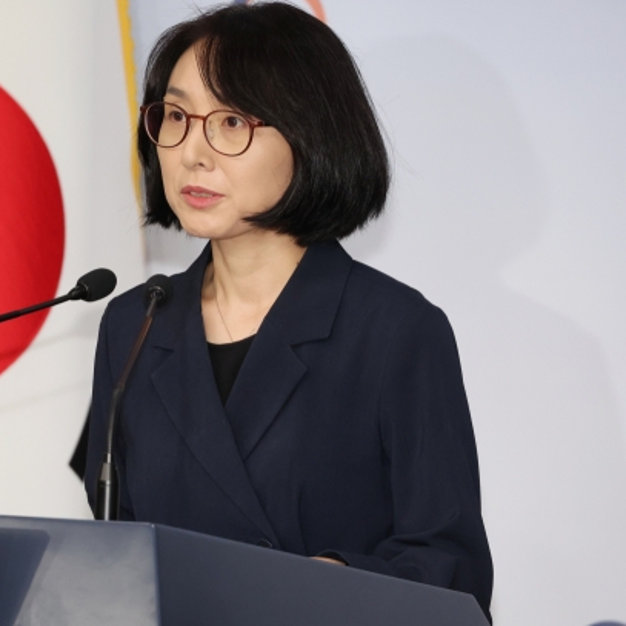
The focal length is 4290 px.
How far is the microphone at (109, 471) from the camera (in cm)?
387.7
